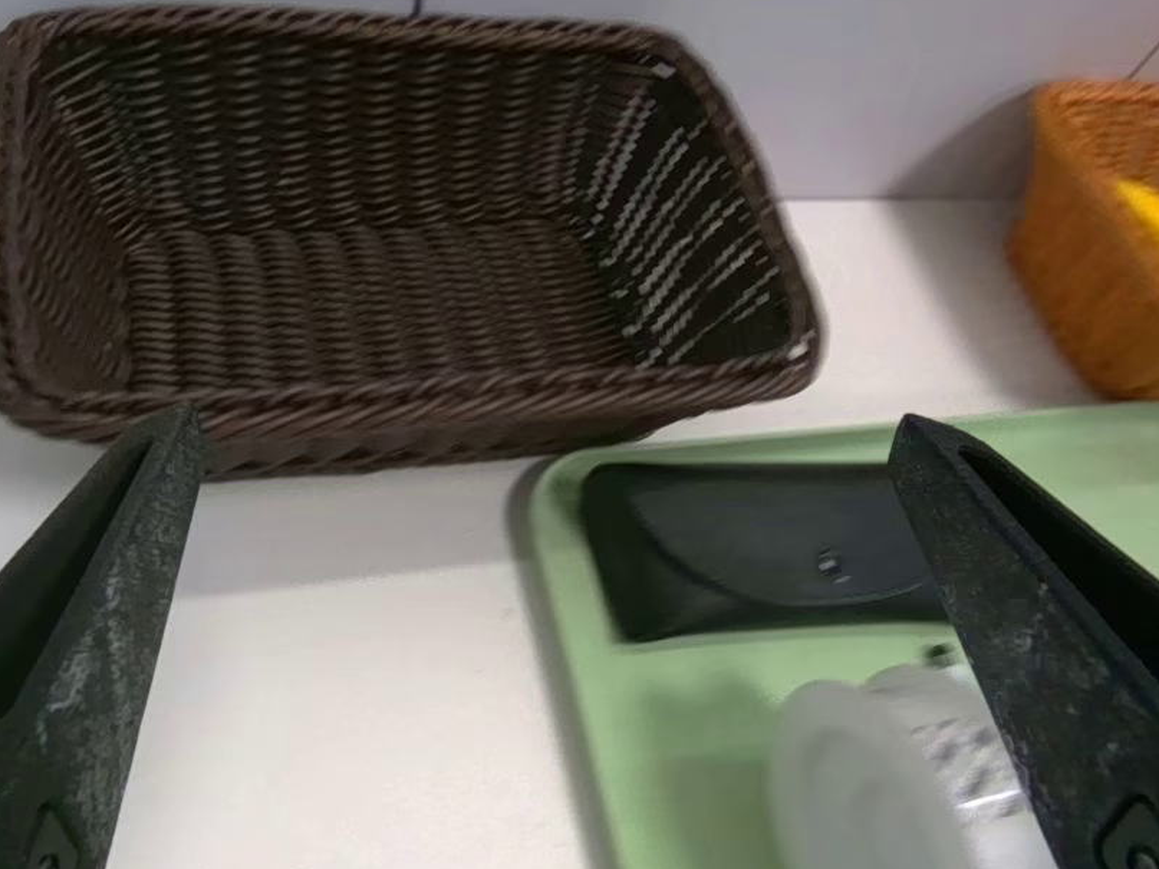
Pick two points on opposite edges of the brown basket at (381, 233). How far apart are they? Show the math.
Actual span ≈ 18.7 cm
Edge pixels: (394, 17), (394, 466)
Apparent span = 466 − 17 = 449 px
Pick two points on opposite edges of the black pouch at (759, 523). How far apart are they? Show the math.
Actual span ≈ 6.5 cm
Edge pixels: (755, 465), (766, 626)
Apparent span = √((766 − 755)² + (626 − 465)²) = 161 px
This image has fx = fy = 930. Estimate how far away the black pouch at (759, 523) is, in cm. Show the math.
Distance = focal length × actual span ÷ apparent span = 930 × 6.5 ÷ 161 = 37.5 cm
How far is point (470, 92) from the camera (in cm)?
41.5
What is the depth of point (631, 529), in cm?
36.7
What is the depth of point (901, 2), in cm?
43.5
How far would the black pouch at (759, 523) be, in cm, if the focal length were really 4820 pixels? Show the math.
Distance = focal length × actual span ÷ apparent span = 4820 × 6.5 ÷ 161 = 194.6 cm
